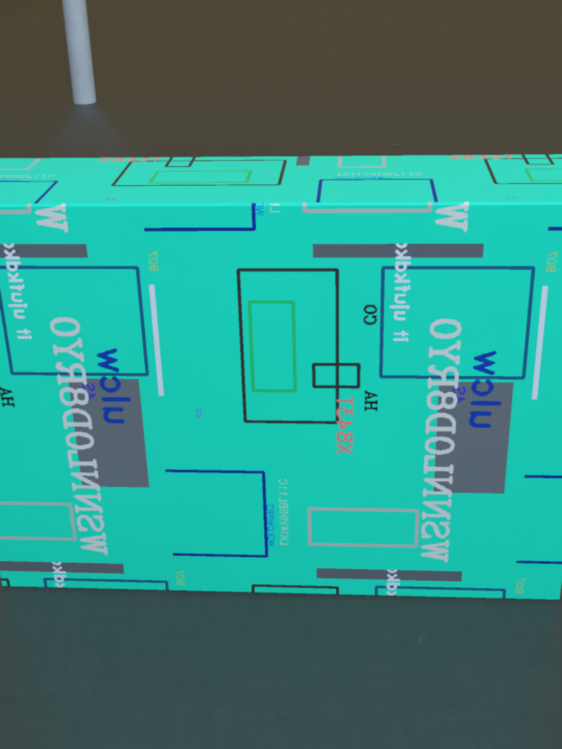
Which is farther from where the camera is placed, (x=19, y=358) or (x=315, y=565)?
(x=315, y=565)

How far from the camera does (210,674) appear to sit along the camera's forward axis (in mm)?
356

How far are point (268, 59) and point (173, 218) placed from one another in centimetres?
126.4

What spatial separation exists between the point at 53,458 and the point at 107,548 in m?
0.043

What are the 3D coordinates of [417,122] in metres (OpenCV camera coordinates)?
(0.150, -0.278, 1.121)

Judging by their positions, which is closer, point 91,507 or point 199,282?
point 199,282

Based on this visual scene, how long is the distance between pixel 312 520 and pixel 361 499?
0.068 feet

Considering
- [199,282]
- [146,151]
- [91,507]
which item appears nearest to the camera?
[199,282]

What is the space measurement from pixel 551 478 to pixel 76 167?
0.675 ft

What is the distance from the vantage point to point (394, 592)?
1.282 feet

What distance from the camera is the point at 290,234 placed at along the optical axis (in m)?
0.330

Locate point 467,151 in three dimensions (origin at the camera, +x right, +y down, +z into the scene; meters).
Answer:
(0.184, -0.220, 1.004)

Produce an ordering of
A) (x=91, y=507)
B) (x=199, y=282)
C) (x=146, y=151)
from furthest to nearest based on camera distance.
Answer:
(x=146, y=151), (x=91, y=507), (x=199, y=282)

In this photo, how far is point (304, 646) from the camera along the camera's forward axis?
14.50 inches

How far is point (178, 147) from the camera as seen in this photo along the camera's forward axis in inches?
41.21

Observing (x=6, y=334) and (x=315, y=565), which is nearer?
(x=6, y=334)

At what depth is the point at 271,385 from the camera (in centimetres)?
35.5

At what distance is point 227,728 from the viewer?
13.14 inches

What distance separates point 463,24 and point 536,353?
5.274ft

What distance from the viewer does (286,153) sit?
3.326ft

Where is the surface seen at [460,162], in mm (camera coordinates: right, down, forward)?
(64, -76, 365)

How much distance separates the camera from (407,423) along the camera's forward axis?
358 mm

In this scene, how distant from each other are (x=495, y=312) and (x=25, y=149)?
0.820 metres
